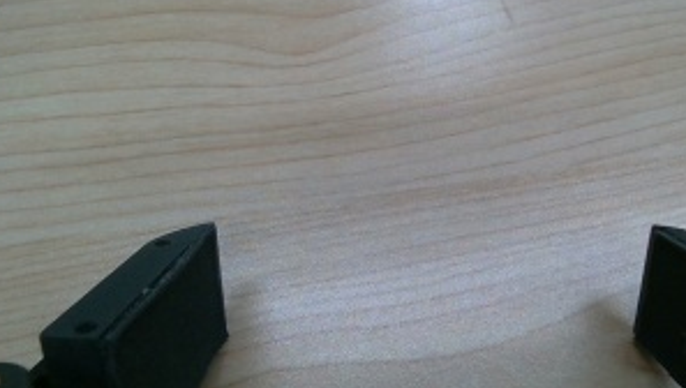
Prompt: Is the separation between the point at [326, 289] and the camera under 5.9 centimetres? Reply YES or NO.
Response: NO.

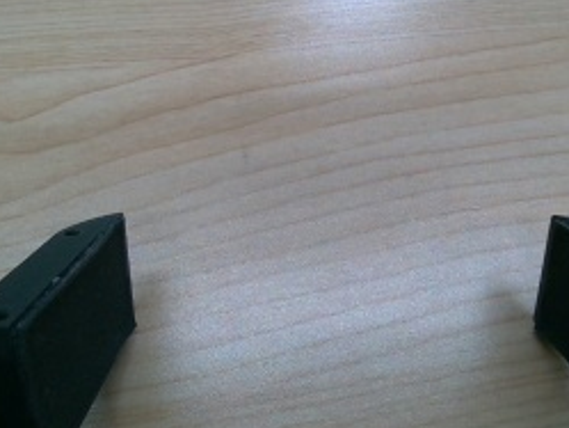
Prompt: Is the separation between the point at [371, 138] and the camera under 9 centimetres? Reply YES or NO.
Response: NO.

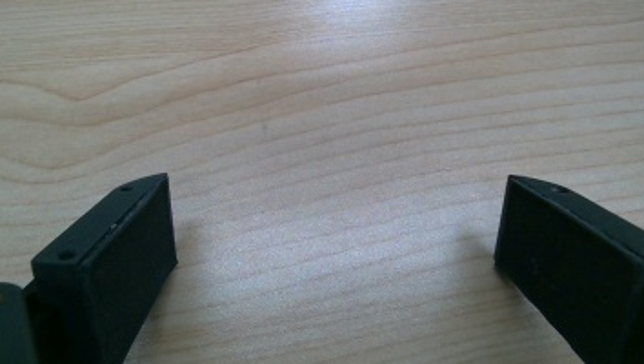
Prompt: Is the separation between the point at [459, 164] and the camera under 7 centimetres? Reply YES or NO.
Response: NO.

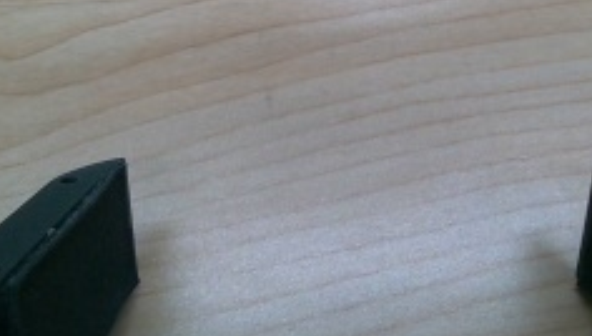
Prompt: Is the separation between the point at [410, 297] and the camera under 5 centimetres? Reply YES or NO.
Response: NO.

